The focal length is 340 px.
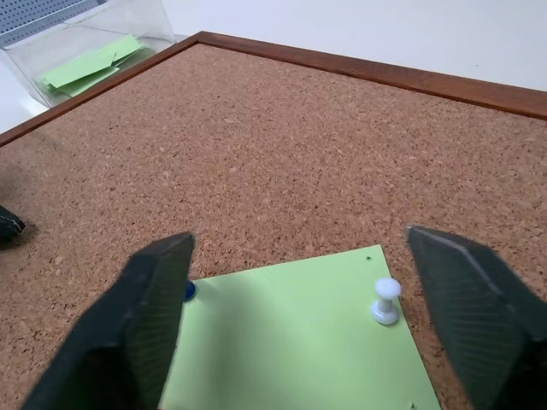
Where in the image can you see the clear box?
(94, 51)

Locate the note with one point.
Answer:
(291,342)

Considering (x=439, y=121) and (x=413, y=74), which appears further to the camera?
(x=413, y=74)

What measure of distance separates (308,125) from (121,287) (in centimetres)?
12.6

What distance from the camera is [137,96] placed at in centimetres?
24.8

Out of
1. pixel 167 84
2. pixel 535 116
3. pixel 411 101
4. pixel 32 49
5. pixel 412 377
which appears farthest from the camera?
pixel 32 49

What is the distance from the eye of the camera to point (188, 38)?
0.310 metres

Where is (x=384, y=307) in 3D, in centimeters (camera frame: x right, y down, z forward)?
(3.1, 2.8, 9.2)

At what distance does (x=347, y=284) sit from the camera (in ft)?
0.344

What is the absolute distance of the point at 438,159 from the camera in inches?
5.31

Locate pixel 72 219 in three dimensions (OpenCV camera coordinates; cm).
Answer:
(-9.4, 0.6, 15.9)

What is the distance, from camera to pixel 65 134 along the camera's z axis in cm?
22.8

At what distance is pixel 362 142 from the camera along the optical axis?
152mm

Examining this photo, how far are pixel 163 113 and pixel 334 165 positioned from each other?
0.127 metres

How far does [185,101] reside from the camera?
0.729 ft

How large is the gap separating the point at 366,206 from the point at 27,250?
148 mm

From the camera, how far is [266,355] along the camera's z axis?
0.095m

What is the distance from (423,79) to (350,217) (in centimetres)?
10.3

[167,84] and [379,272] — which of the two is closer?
[379,272]
